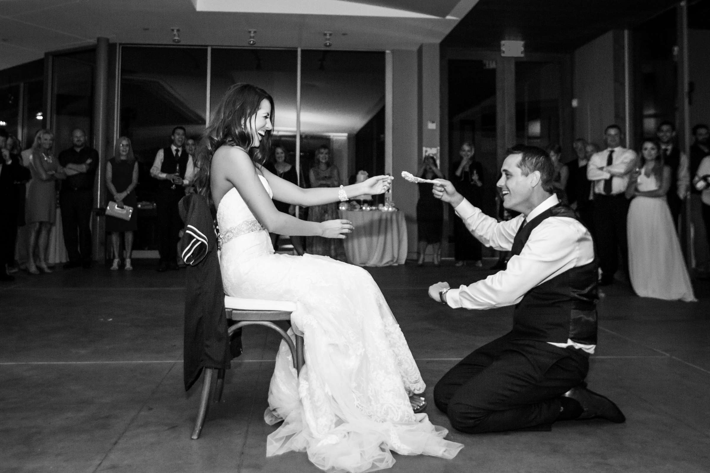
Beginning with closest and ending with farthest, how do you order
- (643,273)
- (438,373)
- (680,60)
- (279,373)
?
(279,373) < (438,373) < (643,273) < (680,60)

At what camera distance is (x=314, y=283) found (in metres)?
2.47

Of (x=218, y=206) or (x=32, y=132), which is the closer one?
(x=218, y=206)

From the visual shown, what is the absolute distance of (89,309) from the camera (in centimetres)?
527

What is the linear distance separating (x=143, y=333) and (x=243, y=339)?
68 cm

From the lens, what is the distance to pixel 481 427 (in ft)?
8.07

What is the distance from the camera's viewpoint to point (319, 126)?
10.4 meters

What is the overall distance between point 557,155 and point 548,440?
19.9 feet

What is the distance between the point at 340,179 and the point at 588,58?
402cm

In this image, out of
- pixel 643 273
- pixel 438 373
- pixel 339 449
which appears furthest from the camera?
pixel 643 273

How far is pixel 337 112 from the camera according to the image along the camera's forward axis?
10.5m

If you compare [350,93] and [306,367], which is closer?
[306,367]

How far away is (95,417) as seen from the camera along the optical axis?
8.77 feet

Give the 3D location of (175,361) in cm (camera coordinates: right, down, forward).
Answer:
(-94, 66, 363)

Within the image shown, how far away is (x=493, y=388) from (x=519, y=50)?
855 centimetres

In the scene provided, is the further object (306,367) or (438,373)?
(438,373)

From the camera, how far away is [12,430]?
2512 mm

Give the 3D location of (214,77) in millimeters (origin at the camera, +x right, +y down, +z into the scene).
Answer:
(-2081, -2347, 10188)

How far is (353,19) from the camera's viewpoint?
28.3 ft

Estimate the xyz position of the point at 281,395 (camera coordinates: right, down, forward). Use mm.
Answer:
(-273, 590, 2566)

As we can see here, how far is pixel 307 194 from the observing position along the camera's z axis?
278cm

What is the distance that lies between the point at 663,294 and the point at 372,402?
4362 millimetres

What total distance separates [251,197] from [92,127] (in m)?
8.13
